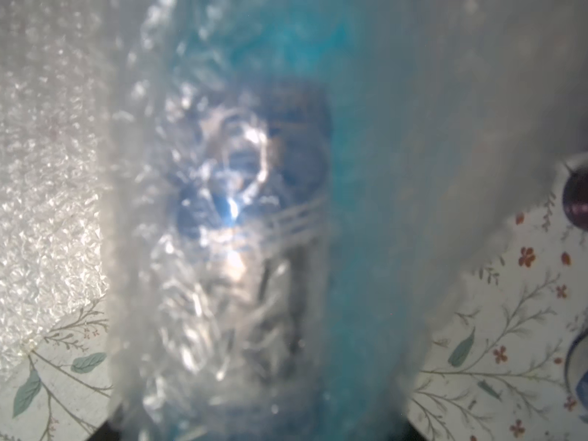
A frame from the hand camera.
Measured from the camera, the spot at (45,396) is 14.4 cm away.
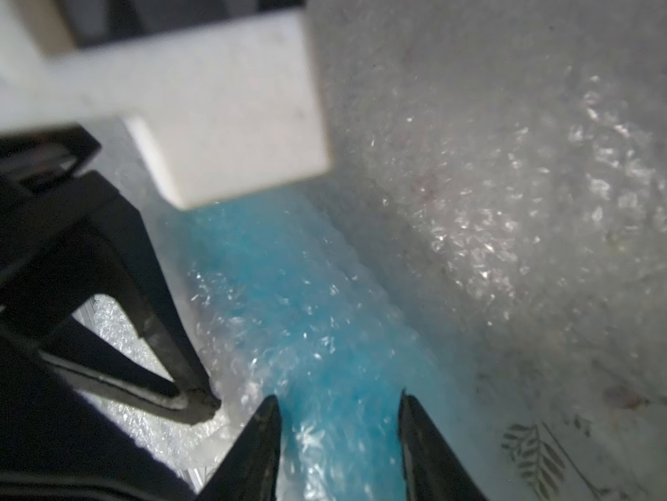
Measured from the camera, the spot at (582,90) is 10.8 cm away.
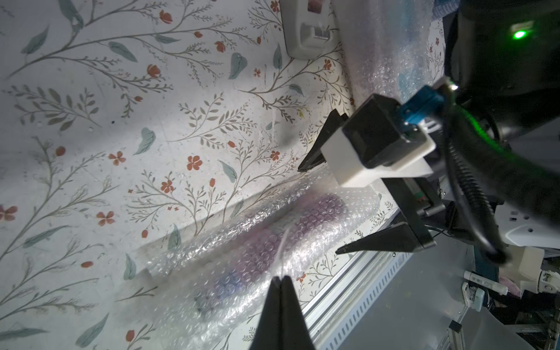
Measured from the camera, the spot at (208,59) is 22.1 cm away.
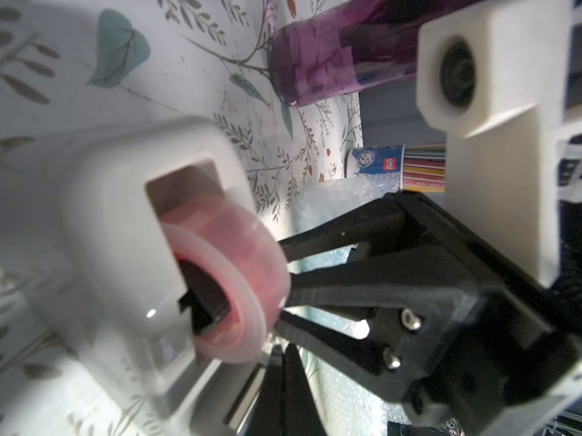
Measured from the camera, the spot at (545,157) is 7.3 cm away.
